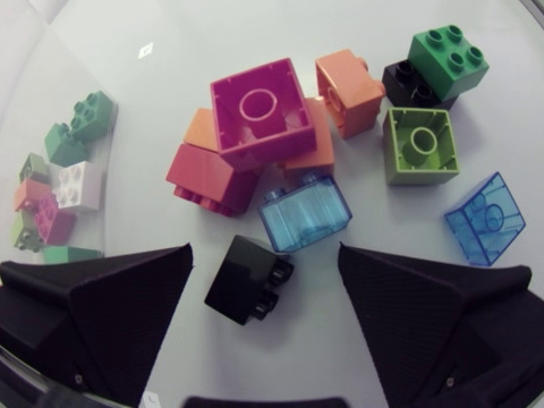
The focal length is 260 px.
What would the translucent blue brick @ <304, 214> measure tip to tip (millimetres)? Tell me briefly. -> 32 millimeters end to end.
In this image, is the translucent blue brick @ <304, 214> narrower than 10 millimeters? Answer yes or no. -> no
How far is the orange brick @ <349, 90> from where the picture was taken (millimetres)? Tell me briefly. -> I'd estimate 101 millimeters.
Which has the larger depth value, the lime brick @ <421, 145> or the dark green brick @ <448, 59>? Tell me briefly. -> The lime brick, I'd say.
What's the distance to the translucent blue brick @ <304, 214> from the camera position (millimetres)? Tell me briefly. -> It's roughly 95 millimeters from the lens.
